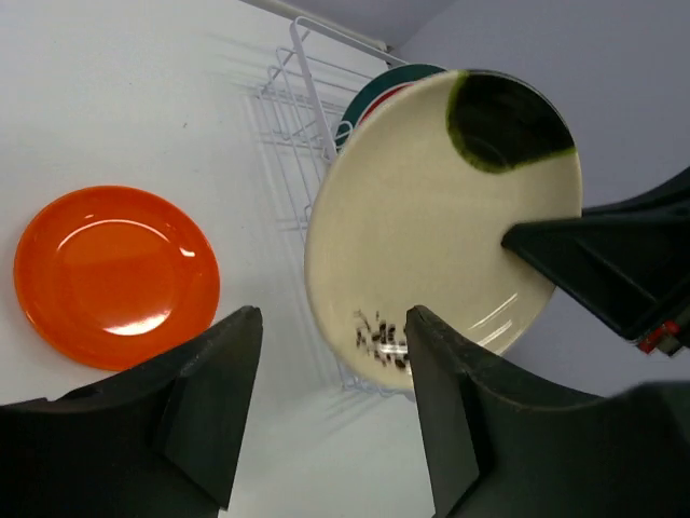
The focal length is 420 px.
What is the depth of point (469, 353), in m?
0.10
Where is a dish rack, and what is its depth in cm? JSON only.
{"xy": [288, 108], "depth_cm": 54.6}
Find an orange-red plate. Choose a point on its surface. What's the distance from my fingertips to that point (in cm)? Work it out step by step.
Where the fingertips would meet: at (331, 311), depth ≈ 14.9 cm
Orange-red plate: at (119, 280), depth ≈ 33.1 cm
Forward = object depth - fingertip depth = 33.1 - 14.9 = 18.2 cm
Right of the fingertips ≈ -17.5 cm
Down from the fingertips ≈ -0.4 cm
Straight-line distance = √(forward² + right² + down²) = √(18.2² + (-17.5)² + (-0.4)²) = 25.3 cm
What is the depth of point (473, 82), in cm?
16.8
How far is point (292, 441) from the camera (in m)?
0.40
